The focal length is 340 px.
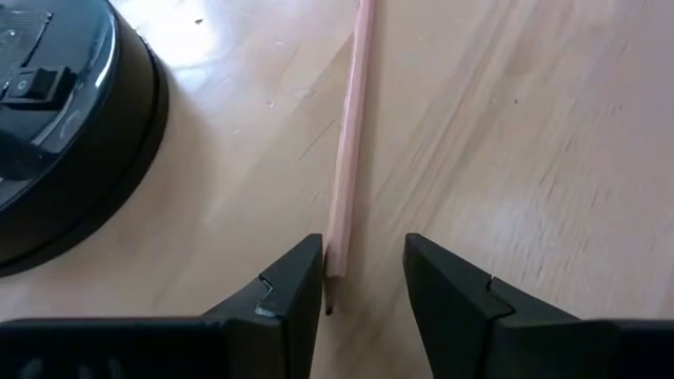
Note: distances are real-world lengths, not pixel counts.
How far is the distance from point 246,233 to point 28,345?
0.246 feet

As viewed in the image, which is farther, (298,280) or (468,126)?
(468,126)

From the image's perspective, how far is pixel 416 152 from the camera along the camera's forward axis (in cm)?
11.0

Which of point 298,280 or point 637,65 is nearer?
point 298,280

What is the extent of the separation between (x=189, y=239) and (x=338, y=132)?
62 mm

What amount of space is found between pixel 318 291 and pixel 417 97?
0.239ft

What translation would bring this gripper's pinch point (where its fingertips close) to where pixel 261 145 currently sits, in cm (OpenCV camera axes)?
(-3.8, -3.6, 1.1)

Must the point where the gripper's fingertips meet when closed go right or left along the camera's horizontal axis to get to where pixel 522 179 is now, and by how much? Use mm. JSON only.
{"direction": "right", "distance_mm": 48}

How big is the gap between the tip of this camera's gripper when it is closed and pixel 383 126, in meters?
0.042

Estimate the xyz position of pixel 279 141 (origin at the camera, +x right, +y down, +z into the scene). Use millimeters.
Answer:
(-21, -18, 120)

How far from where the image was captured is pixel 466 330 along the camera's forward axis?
0.067m

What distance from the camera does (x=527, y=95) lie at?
117 mm

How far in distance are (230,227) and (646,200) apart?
127 millimetres

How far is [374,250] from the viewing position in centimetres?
10.1

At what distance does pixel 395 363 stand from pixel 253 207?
0.206 feet

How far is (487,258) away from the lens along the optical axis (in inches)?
3.90

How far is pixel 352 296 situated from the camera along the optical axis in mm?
98

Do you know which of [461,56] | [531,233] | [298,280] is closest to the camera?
[298,280]

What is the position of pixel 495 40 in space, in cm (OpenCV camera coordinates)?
(5.8, -5.7, 12.7)

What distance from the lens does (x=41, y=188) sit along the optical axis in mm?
108

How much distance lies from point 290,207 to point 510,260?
0.068 m

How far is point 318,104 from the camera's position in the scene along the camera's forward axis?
12.3 cm

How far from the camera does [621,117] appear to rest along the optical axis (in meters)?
0.110

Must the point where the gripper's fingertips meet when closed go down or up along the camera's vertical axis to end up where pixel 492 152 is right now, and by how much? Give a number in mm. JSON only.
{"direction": "up", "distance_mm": 32}

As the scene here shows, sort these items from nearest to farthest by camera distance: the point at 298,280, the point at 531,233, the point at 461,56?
the point at 298,280 → the point at 531,233 → the point at 461,56

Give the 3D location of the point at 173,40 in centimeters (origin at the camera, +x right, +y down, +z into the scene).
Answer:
(-7.3, -6.7, 14.8)

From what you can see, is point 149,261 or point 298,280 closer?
point 298,280
